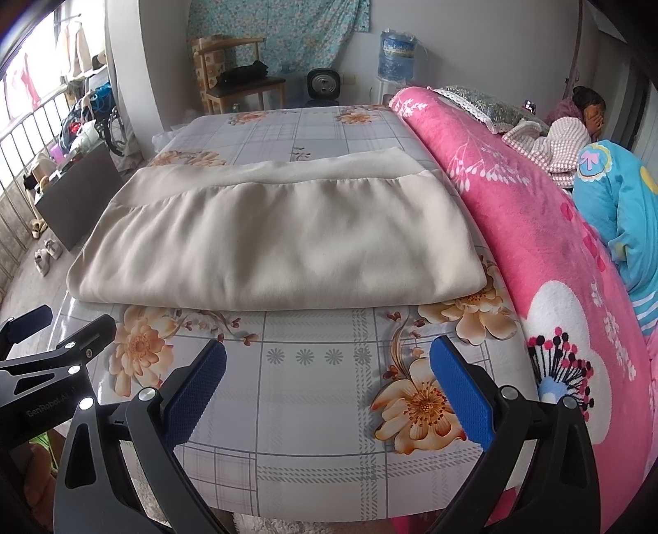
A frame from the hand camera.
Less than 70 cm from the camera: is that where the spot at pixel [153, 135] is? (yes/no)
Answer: No
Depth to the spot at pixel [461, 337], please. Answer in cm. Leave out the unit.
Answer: 20.2
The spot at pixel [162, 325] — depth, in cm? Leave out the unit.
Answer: 21.8
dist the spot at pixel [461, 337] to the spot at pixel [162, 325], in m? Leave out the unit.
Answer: 0.292
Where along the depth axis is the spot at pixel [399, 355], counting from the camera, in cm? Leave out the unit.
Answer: 20.6
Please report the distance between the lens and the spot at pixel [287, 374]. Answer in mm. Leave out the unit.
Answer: 197
